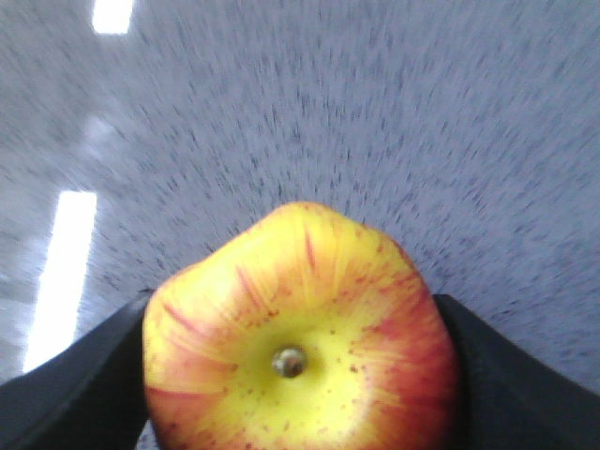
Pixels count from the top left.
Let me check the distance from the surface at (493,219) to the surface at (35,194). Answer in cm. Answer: 24.2
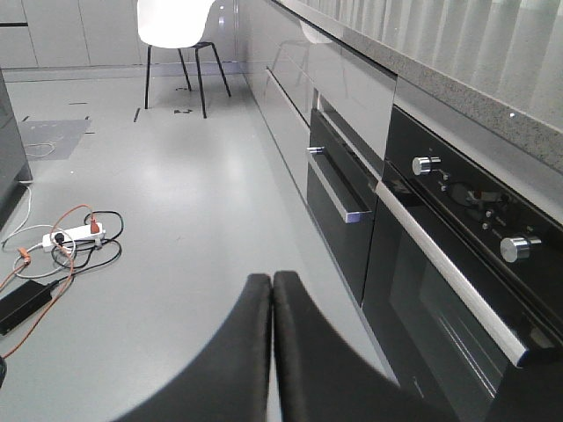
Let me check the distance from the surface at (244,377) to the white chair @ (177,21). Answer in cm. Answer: 302.2
